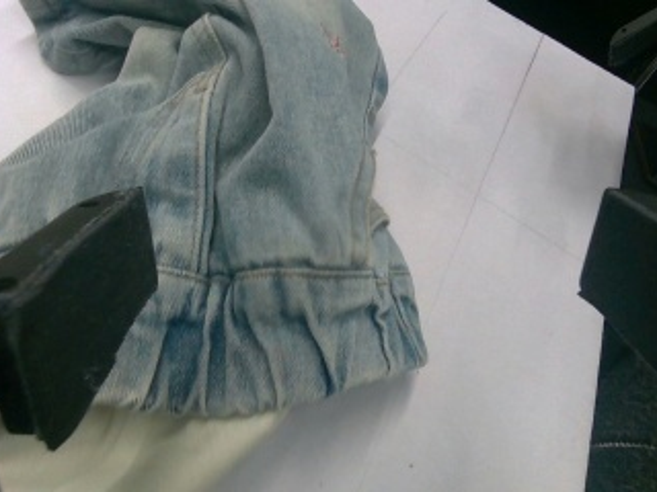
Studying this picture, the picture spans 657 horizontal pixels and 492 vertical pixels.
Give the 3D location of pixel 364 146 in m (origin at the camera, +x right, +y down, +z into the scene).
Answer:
(0.014, -0.039, 0.173)

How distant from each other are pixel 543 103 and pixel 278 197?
32.5cm

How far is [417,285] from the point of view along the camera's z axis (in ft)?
0.832

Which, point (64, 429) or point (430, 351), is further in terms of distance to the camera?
point (430, 351)

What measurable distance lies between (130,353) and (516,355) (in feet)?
0.672

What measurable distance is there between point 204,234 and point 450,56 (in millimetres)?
303

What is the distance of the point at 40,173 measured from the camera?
13.9 cm

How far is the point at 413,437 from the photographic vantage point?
8.30 inches

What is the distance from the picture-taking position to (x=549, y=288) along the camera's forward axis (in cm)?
28.2

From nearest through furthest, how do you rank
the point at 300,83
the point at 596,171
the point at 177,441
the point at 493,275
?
1. the point at 177,441
2. the point at 300,83
3. the point at 493,275
4. the point at 596,171

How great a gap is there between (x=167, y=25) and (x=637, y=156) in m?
0.911

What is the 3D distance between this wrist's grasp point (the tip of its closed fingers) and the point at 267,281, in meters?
0.048

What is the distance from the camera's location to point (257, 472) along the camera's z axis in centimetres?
18.6

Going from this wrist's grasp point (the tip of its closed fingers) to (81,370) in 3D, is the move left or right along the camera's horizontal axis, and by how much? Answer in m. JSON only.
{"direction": "left", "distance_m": 0.046}

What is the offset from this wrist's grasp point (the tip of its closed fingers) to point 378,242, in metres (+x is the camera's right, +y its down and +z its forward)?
(0.014, 0.003, 0.085)

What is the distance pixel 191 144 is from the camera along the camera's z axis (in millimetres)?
160

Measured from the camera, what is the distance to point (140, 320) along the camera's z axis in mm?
138

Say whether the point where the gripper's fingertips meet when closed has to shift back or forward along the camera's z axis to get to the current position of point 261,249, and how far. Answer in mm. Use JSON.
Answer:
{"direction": "forward", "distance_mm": 36}

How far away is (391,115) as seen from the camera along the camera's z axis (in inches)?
12.46

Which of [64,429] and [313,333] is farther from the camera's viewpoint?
[313,333]

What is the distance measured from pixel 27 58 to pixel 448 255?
267 mm

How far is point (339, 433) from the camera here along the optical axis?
7.99 inches

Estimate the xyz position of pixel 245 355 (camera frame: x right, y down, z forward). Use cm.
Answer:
(-2.6, 3.5, 14.3)

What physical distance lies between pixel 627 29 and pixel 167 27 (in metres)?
0.283

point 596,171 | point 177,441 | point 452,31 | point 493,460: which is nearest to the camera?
point 177,441

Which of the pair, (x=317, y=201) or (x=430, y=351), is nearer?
(x=317, y=201)

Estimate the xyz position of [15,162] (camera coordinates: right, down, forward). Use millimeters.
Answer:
(-107, -28, 154)
